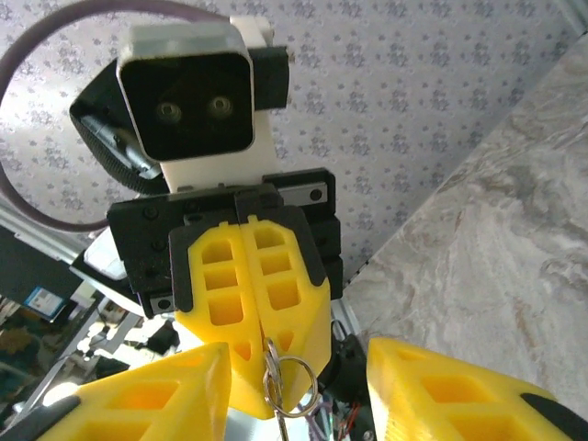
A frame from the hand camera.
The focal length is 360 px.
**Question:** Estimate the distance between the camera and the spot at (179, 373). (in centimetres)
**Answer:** The depth is 7.4 centimeters.

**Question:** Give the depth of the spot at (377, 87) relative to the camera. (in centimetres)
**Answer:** That's 70.7 centimeters.

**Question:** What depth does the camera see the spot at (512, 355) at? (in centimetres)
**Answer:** Around 41.3 centimeters.

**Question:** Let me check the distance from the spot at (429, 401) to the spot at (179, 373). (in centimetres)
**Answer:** 4.9 centimeters

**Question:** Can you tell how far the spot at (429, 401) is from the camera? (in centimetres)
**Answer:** Roughly 6.2 centimeters from the viewpoint.

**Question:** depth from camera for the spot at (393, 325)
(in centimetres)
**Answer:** 59.5 centimeters.

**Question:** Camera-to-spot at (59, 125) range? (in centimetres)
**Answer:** Approximately 67.1 centimeters.

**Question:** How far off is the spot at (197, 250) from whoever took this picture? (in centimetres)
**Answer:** It's roughly 11.8 centimeters from the lens.

